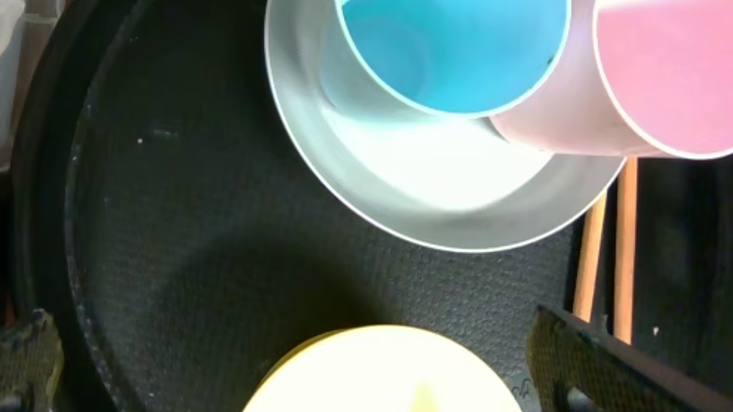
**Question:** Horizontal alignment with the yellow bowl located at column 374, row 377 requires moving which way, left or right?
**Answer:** right

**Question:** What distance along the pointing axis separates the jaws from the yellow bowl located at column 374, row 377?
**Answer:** 5.2cm

